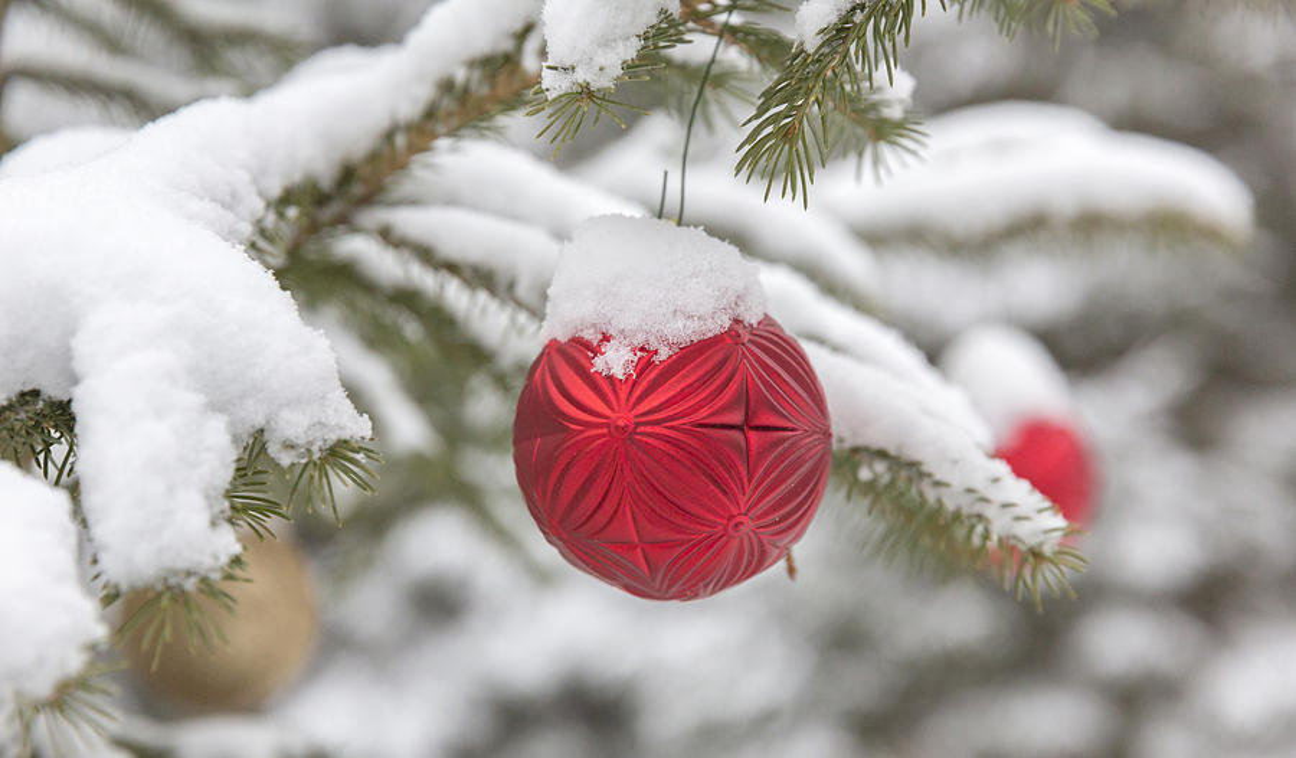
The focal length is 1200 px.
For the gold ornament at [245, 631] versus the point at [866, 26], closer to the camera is the point at [866, 26].
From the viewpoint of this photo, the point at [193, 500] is 9 in away.
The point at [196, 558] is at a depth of 9 in.
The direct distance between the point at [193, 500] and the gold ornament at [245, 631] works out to 10 in.
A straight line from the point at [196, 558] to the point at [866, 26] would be 7 in long.
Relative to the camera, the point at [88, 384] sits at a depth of 9 in.
